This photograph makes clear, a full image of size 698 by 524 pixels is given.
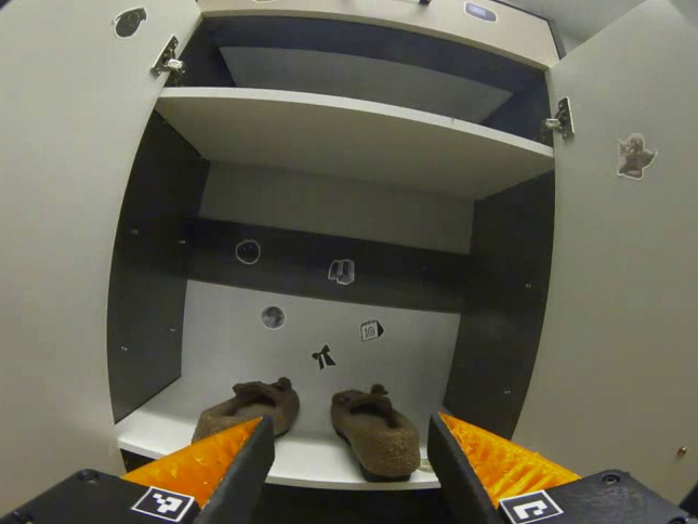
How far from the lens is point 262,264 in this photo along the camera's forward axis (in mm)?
559

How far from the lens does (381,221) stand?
58.6 cm

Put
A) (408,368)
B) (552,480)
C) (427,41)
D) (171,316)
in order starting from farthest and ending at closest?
(408,368)
(171,316)
(427,41)
(552,480)

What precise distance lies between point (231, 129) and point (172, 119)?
0.079 metres

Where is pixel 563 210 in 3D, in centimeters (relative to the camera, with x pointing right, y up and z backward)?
(22.7, 6.4, -31.4)

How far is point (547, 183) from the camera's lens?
36.4cm

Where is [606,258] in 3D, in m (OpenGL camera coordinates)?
(0.224, 0.006, -0.241)

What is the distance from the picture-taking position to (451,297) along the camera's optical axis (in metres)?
0.594

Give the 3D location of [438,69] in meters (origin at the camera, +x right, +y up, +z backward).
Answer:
(0.122, 0.309, -0.407)

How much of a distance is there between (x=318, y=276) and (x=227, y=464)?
0.476m

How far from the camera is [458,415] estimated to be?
48.4 centimetres

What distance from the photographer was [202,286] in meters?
0.544

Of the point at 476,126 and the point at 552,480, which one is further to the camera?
the point at 476,126

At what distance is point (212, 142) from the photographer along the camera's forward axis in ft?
1.441

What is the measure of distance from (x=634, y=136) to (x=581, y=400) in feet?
0.880

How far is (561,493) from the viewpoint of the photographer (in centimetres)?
6.1

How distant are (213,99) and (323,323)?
0.418m

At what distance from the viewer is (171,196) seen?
42.8 centimetres

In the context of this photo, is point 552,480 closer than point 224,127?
Yes

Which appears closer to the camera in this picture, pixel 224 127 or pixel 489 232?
pixel 224 127

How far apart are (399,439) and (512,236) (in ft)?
1.073

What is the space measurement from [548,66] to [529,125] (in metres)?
0.101

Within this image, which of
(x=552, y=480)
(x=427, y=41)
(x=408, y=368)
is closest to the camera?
(x=552, y=480)
